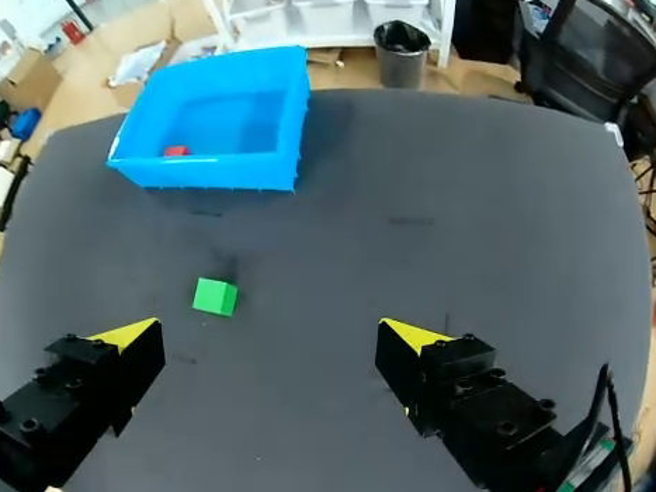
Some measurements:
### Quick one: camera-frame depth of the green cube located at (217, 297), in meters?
0.251 m

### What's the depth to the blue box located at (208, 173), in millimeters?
279 mm

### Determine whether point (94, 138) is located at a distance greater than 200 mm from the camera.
yep

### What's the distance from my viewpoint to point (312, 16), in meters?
1.059 m

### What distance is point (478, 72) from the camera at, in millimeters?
1218 mm

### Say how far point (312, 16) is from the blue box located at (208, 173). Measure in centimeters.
124.5 cm

